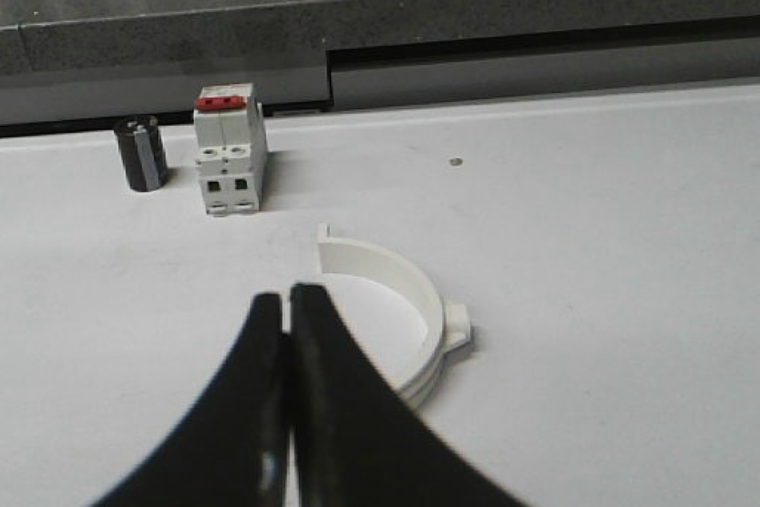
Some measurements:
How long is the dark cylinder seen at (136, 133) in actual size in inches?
2.0
